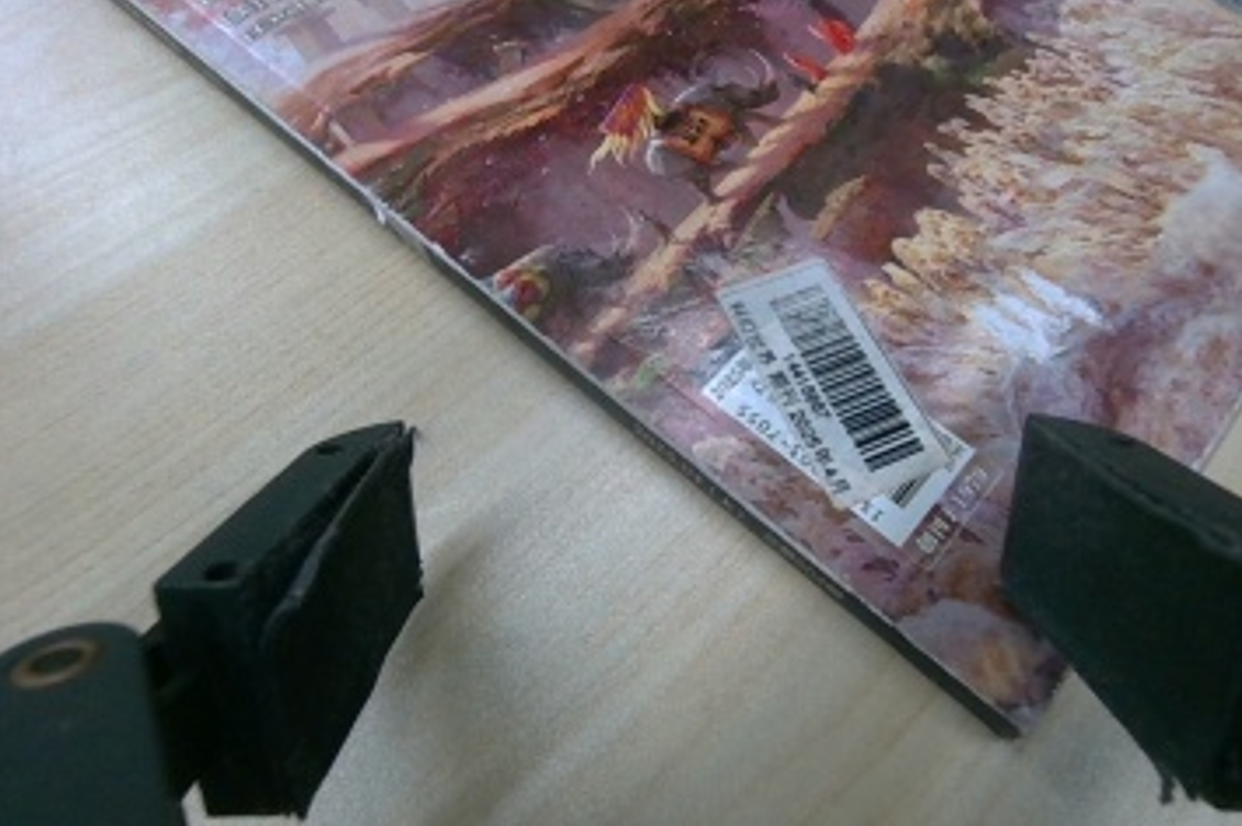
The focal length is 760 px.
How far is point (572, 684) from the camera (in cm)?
10.1
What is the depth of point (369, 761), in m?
0.097
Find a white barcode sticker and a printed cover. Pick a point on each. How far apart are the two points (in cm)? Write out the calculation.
White barcode sticker: pixel (837, 393), depth ≈ 11.4 cm
Printed cover: pixel (1065, 169), depth ≈ 13.5 cm
Offset across the image ≈ 6.1 cm
Depth offset = 13.5 − 11.4 = 2.1 cm
Straight-line distance = √(offset across the image² + depth offset²) = √(6.1² + 2.1²) = 6.5 cm
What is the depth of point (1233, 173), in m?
0.134
